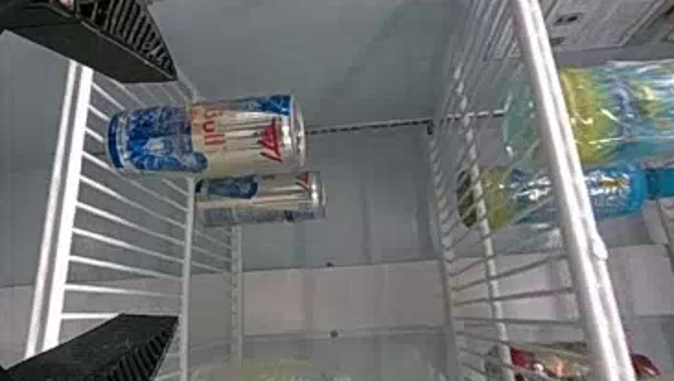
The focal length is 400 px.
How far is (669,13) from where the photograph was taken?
1.265 ft

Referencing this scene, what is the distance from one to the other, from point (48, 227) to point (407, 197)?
441mm

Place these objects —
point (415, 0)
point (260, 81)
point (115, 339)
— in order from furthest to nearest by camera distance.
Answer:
point (260, 81)
point (415, 0)
point (115, 339)

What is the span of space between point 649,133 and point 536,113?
0.246ft

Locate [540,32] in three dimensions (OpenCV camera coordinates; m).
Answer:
(0.113, -0.088, 0.227)

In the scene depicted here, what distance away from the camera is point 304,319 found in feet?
1.71

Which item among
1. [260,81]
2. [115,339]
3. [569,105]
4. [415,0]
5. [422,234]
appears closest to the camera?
[115,339]

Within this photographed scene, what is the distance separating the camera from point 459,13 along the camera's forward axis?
0.36m

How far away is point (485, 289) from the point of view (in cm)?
49.7

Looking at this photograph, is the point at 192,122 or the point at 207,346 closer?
the point at 192,122

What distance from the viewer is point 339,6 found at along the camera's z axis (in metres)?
0.34

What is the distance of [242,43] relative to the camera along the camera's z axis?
38.0 centimetres

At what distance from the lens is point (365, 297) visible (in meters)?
0.52

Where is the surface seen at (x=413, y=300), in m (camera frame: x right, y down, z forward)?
(0.098, 0.143, 0.517)

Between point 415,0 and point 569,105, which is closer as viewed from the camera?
point 569,105

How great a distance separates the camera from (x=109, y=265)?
269 millimetres

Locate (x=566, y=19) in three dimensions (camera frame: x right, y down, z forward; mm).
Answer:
(215, -161, 383)

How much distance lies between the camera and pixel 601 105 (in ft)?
0.77

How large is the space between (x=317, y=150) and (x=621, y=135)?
1.346ft

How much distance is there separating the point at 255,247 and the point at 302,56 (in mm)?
285

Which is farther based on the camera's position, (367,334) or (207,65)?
(367,334)

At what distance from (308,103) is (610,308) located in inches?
15.33

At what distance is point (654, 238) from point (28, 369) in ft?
2.13
